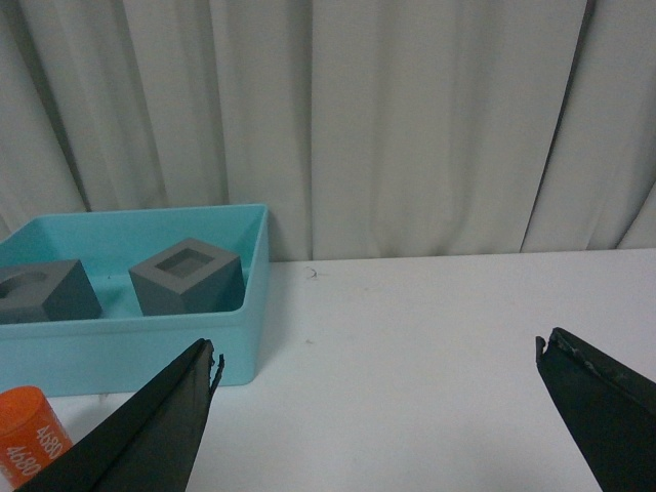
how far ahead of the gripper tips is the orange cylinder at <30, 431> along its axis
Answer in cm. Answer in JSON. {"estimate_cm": 11.8}
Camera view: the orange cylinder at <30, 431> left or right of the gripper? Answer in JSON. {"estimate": "left"}
